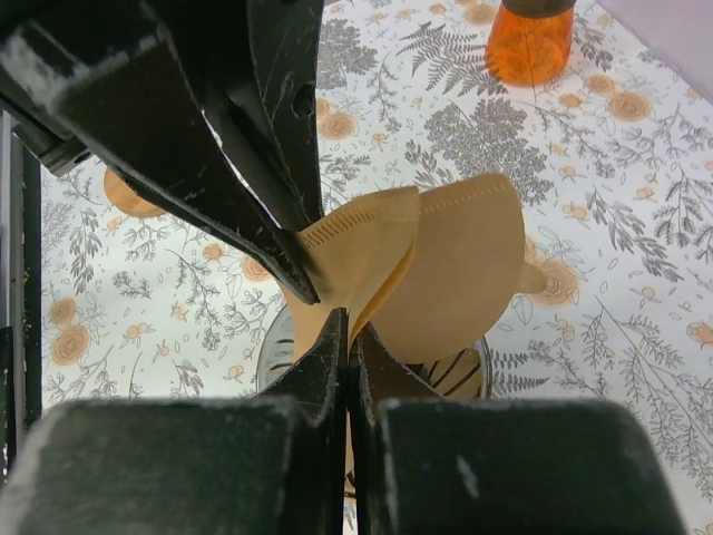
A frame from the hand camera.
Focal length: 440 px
Tell me which of the spot at column 128, row 122 and the spot at column 476, row 127 sits nearer to the lens.
Options: the spot at column 476, row 127 | the spot at column 128, row 122
Answer: the spot at column 128, row 122
Tell me which of the spot at column 626, row 281 and the spot at column 320, row 93 sits nearer to the lens.
Options: the spot at column 626, row 281 | the spot at column 320, row 93
Answer: the spot at column 626, row 281
Tell me which of the spot at column 531, row 469 and the spot at column 114, row 295 sits nearer to the lens.
Options: the spot at column 114, row 295 | the spot at column 531, row 469
Answer: the spot at column 531, row 469
Guess how far the spot at column 630, row 251 is from the lens.
Options: 37.5 centimeters | 59.5 centimeters | 94.4 centimeters | 149.8 centimeters
Answer: 37.5 centimeters
Next, the distance between the spot at column 531, row 469 and the spot at column 128, row 122.
Options: 4.2 centimeters | 2.2 centimeters | 7.8 centimeters
Answer: 7.8 centimeters
